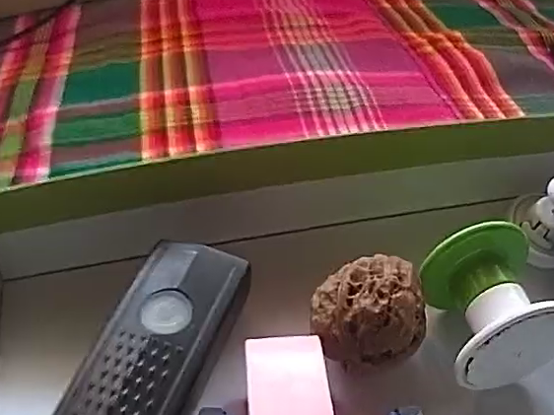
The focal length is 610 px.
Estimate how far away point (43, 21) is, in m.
0.284
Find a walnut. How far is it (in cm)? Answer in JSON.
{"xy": [367, 308], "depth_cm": 13.8}
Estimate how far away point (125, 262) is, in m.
0.177
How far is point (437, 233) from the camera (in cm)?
18.9
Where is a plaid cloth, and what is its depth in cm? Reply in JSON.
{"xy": [262, 59], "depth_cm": 26.1}
